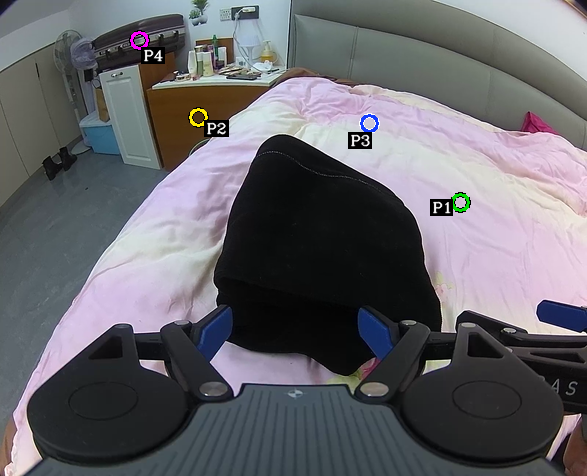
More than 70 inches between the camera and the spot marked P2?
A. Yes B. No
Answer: B
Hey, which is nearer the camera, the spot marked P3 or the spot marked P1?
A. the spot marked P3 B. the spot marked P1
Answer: B
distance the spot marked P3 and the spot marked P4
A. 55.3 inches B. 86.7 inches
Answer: A
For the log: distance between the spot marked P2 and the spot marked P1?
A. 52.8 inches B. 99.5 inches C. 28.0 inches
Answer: A
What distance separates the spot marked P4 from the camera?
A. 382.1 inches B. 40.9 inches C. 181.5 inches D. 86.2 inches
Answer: B
